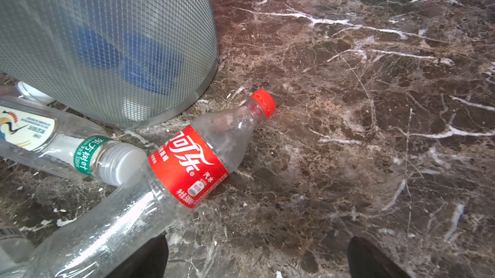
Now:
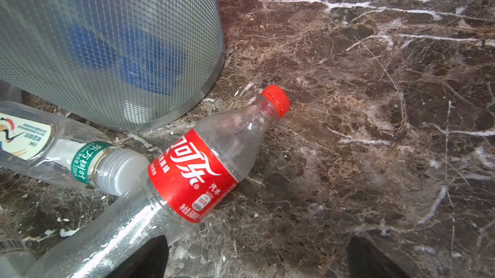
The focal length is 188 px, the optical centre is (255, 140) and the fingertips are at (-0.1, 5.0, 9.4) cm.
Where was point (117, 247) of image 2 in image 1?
[115, 235]
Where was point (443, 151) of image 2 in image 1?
[404, 150]
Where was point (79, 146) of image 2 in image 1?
[81, 139]
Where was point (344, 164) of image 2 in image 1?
[322, 160]
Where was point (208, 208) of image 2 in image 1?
[201, 195]
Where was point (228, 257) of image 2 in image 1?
[219, 242]
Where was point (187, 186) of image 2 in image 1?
[184, 173]
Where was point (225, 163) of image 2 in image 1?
[218, 155]
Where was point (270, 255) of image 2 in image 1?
[256, 239]
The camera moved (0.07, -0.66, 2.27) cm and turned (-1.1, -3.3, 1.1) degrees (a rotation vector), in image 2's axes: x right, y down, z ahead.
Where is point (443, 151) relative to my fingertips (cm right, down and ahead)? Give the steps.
Same point in image 1: (404, 150)
Lens distortion: small
With the camera's turn undone = (404, 150) rotated by (1.1, 3.3, -1.1) degrees = (423, 144)
Parallax in x = 423 − 443 = -20 px
Pixels from centre = 423 − 255 = 168 px
Depth = (focal length × move right − pixels from centre × move ahead) ÷ parallax = (188 × 0.07 − 168 × 2.27) ÷ (-20) = (13.16 − 381.36) ÷ (-20) = -368.2 ÷ (-20) = 18.4 cm
Right of the camera ≈ 18.5 cm
Down from the camera ≈ 0.9 cm
From the fingertips = (right, down, depth) − fingertips = (18.5, 0.9, 18.4) − (-0.1, 5.0, 9.4) = (18.6, -4.1, 9.0) cm
Would the fingertips close on that exact spot? no
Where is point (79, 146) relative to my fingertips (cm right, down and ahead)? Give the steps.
Same point in image 1: (81, 139)
Lens distortion: small
With the camera's turn undone = (81, 139) rotated by (1.1, 3.3, -1.1) degrees = (100, 139)
Parallax in x = 100 − 79 = 21 px
Pixels from centre = 100 − 255 = -155 px
Depth = (focal length × move right − pixels from centre × move ahead) ÷ parallax = (188 × 0.07 − (-155) × 2.27) ÷ 21 = (13.16 − (-351.85)) ÷ 21 = 365.01 ÷ 21 = 17.4 cm
Right of the camera ≈ -16.4 cm
Down from the camera ≈ 0.4 cm
From the fingertips = (right, down, depth) − fingertips = (-16.4, 0.4, 17.4) − (-0.1, 5.0, 9.4) = (-16.3, -4.6, 8.0) cm
Would the fingertips close on that exact spot? no
